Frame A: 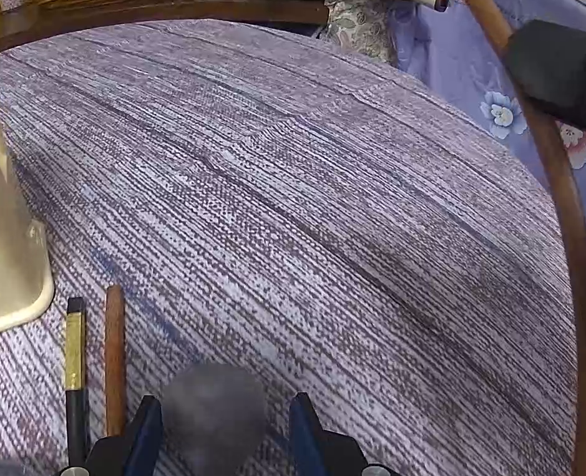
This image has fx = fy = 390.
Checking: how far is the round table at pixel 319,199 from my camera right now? About 20.2 centimeters.
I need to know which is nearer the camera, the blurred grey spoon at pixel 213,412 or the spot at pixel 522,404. The blurred grey spoon at pixel 213,412.
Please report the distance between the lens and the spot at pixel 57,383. About 11.0 centimeters.
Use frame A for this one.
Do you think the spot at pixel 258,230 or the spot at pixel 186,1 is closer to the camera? The spot at pixel 258,230.
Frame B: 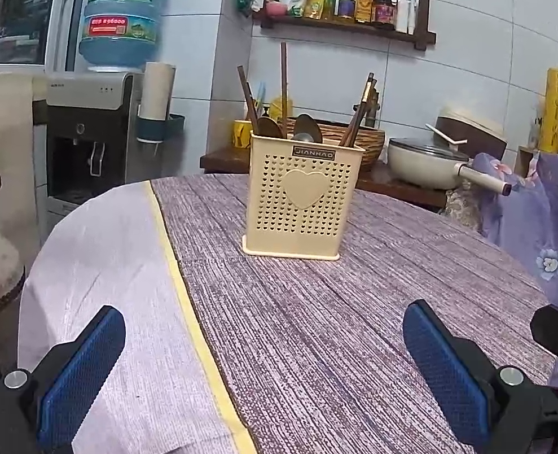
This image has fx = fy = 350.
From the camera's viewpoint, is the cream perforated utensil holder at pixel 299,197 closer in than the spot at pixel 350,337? No.
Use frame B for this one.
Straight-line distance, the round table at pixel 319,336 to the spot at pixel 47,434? About 27.1 centimeters.
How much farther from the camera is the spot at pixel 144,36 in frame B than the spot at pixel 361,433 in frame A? 74.5 centimeters.
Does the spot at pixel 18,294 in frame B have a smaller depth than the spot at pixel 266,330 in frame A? No.
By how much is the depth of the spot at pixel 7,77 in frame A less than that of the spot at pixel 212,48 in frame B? 69.7 centimeters.
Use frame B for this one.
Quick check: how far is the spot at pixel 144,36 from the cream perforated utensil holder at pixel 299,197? About 80.9 centimeters.
